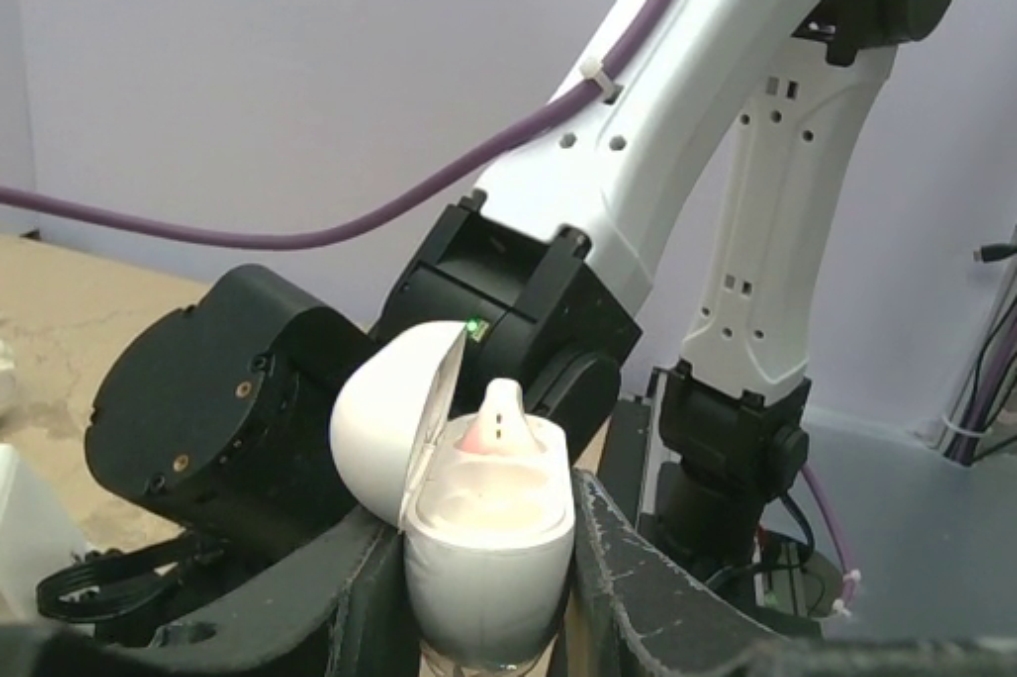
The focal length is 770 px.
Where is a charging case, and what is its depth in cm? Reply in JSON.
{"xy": [483, 521], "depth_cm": 10.5}
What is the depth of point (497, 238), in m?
0.270
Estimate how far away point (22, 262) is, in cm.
78.4
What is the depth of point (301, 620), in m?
0.077
